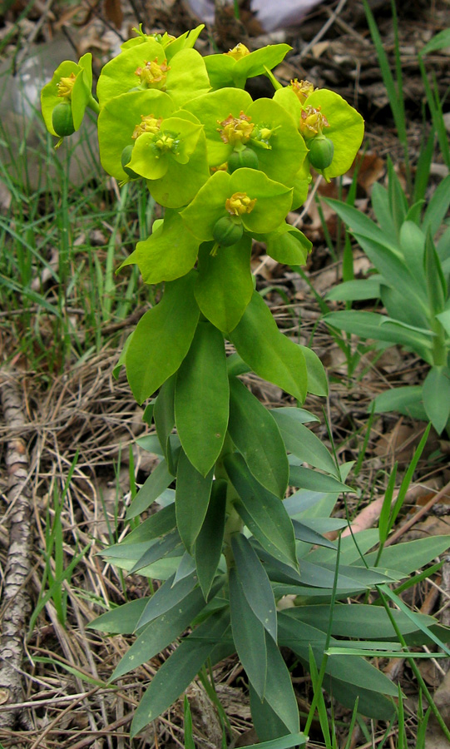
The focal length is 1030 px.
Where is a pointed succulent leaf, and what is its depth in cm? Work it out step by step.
Position in the image: (157, 336)
Edges: (135, 398), (192, 271)
Apparent size = √((192 - 135)² + (398 - 271)²) = 139 px
Real size ≈ 3.8 cm
Depth = focal length × real size / apparent size = 1030 × 3.8 / 139 = 28.2 cm
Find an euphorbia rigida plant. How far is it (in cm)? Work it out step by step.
Position in the image: (206, 391)
Edges: (191, 32), (261, 736)
Apparent size = √((261 - 191)² + (736 - 32)²) = 707 px
Real size ≈ 19.5 cm
Depth = focal length × real size / apparent size = 1030 × 19.5 / 707 = 28.4 cm
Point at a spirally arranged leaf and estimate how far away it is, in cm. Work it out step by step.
Position in the image: (203, 398)
Edges: (200, 471), (206, 321)
Apparent size = √((206 - 200)² + (471 - 321)²) = 150 px
Real size ≈ 4.1 cm
Depth = focal length × real size / apparent size = 1030 × 4.1 / 150 = 28.2 cm
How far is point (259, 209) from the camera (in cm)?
26.3
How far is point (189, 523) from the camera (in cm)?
29.4
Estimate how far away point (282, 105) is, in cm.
26.6
